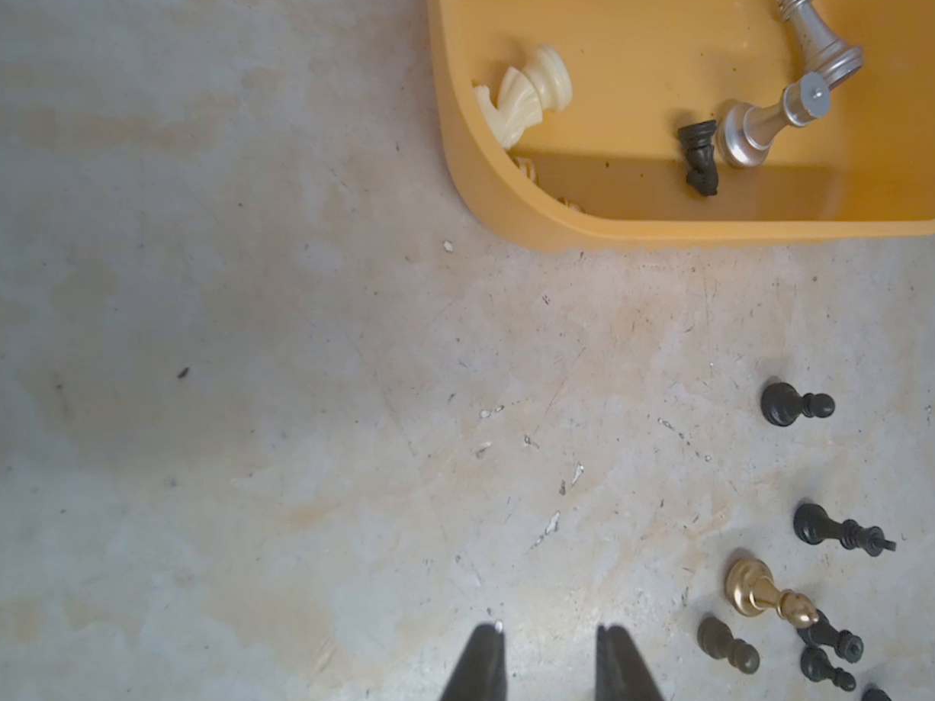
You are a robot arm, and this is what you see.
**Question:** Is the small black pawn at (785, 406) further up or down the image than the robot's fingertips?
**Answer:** up

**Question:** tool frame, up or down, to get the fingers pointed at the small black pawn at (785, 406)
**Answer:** down

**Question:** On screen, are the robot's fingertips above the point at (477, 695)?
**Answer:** yes

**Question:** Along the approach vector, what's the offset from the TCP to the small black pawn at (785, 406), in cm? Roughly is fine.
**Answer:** 15

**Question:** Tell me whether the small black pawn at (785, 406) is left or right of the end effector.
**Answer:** right

